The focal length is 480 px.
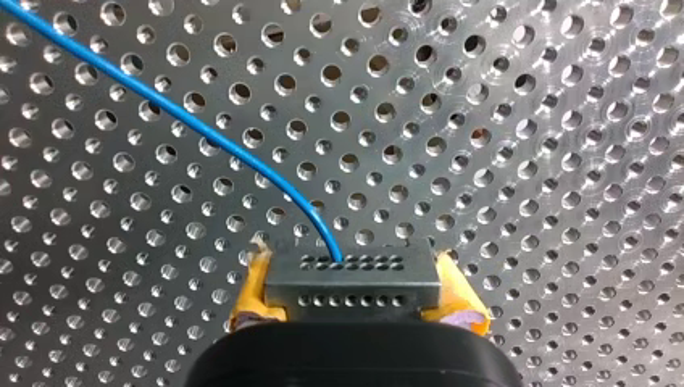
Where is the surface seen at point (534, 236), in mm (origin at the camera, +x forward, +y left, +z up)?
(242, -95, -14)

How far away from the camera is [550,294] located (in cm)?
25.8

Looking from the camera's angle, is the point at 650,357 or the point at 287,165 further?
the point at 650,357

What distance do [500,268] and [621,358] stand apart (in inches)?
4.10

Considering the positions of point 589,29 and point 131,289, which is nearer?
point 589,29

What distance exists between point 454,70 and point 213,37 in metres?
0.102

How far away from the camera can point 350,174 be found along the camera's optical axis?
0.226 m

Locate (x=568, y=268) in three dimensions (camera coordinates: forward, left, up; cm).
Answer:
(25.5, -11.7, -3.2)

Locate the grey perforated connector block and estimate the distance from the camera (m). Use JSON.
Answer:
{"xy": [352, 281], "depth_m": 0.119}

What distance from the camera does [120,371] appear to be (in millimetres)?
277

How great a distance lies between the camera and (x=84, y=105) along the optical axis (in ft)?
0.688

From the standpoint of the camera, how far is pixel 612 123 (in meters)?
0.217

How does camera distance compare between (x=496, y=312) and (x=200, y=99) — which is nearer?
(x=200, y=99)

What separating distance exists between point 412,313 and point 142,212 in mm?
161

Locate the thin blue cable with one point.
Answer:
(202, 133)

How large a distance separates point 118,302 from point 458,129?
0.634 feet

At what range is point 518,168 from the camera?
0.229 m

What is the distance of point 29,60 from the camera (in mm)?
201

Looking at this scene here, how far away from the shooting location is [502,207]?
0.771 feet
